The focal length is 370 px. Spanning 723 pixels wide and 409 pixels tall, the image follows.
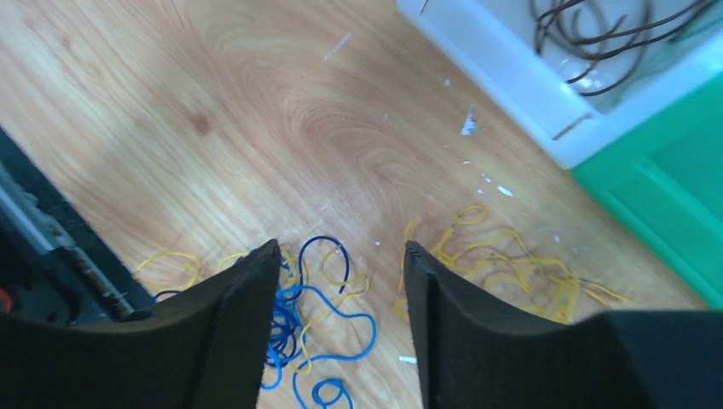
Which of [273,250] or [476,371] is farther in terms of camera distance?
[273,250]

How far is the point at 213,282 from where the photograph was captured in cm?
9.8

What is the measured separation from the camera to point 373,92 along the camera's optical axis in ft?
0.728

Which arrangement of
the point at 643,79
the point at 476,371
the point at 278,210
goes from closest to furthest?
1. the point at 476,371
2. the point at 643,79
3. the point at 278,210

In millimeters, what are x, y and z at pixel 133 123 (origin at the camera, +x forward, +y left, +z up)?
(259, 160, 56)

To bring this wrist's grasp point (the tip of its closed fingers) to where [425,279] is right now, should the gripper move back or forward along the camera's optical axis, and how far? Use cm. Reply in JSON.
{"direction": "back", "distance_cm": 4.4}

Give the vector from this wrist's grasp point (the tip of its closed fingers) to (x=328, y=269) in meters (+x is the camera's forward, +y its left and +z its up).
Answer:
(0.080, 0.012, -0.022)

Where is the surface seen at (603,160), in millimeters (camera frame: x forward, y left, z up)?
(157, -106, 18)

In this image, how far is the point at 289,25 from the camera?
23.3 cm

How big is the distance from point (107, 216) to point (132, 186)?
31 millimetres

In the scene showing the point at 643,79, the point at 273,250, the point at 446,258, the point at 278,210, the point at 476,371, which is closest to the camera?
the point at 476,371

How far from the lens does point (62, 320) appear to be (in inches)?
10.42

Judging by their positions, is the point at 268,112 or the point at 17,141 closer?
the point at 268,112

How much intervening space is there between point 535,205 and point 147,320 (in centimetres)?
19.4

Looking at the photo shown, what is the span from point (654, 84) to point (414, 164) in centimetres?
11.5

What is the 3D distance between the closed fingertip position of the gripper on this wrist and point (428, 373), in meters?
0.061

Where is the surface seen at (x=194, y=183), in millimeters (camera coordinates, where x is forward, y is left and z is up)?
(249, 111, 13)

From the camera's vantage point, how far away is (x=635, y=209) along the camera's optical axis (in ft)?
0.526

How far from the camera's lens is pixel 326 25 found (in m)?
0.227

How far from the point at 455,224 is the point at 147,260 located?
8.37 inches

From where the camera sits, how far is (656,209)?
0.155 metres

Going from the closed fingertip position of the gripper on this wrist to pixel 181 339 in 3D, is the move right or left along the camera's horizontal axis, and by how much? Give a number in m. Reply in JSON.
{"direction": "left", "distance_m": 0.025}

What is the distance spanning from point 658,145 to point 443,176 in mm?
99

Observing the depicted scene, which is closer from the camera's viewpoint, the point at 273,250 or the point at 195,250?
the point at 273,250

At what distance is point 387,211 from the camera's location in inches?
8.69

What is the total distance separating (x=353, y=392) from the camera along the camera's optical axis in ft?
0.742

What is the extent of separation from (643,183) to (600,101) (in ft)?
0.194
